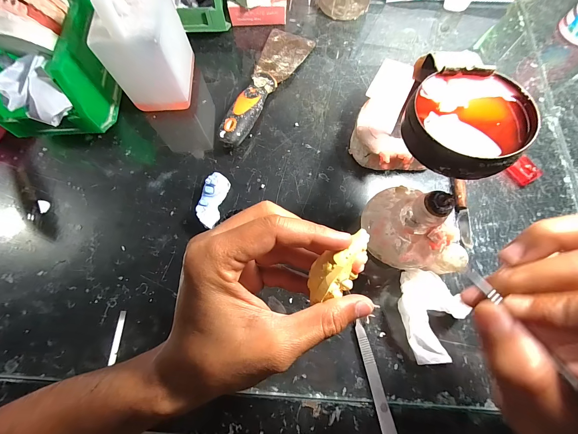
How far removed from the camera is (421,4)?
1.255 feet

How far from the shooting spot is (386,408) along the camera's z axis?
0.227m

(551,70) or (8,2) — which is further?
(551,70)

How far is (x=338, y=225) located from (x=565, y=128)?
311 millimetres

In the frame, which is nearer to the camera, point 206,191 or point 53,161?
point 206,191

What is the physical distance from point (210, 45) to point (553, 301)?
440 millimetres

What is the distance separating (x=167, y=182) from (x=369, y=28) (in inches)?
13.85

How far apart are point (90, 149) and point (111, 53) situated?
0.388 ft

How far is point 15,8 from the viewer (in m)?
0.231

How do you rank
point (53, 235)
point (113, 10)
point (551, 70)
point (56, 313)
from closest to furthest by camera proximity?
1. point (113, 10)
2. point (56, 313)
3. point (53, 235)
4. point (551, 70)

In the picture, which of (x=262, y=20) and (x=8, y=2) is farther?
(x=262, y=20)

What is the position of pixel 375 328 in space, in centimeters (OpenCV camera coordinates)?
(8.4, 10.8, 25.2)

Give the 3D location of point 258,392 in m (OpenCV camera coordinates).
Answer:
(-0.028, 0.161, 0.237)

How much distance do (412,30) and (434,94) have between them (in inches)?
11.12

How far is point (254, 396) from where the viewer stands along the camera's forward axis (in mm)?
236

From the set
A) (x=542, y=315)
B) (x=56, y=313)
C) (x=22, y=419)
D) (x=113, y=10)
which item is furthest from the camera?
(x=56, y=313)

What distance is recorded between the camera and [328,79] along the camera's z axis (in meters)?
0.346

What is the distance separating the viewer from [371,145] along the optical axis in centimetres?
27.1

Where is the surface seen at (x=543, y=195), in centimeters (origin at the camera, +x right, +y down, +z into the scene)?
(28.5, -2.4, 29.0)

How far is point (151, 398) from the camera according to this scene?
5.83 inches

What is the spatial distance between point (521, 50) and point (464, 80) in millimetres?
305

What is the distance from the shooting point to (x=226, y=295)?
140 millimetres

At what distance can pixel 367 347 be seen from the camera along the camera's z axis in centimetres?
24.2
